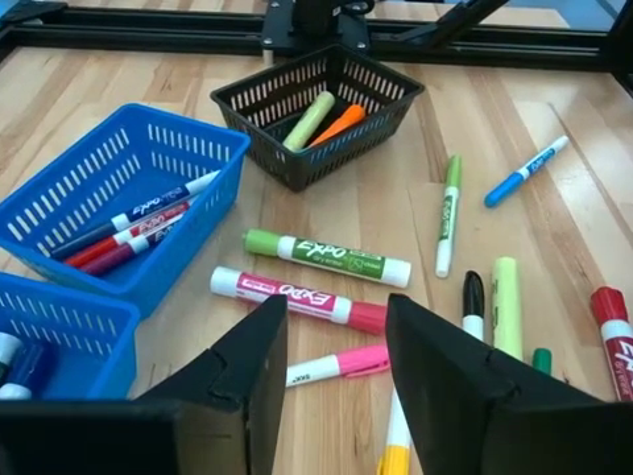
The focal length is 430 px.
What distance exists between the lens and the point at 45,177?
27.9 centimetres

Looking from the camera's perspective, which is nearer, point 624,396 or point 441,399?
point 441,399

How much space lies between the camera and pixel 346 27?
50.7cm

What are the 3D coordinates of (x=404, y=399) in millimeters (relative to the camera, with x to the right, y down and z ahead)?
(19, 35, 94)

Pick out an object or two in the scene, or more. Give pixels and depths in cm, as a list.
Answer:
- green marker (325,257): 29.9 cm

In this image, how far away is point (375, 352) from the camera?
0.258 m

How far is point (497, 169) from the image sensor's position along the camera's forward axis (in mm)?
394

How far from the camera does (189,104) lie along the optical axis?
0.439m

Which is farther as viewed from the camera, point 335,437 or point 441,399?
point 335,437

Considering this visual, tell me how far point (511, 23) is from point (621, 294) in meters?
0.437

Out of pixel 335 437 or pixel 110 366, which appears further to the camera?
pixel 335 437

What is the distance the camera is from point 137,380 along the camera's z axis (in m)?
0.247

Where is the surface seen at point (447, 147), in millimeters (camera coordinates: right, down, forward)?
(124, -86, 412)

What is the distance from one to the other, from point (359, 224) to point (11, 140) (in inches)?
13.12

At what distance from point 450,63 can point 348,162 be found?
0.232 metres

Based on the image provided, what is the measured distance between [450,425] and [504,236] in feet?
0.973

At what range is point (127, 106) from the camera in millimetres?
331

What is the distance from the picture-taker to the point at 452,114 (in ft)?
1.476
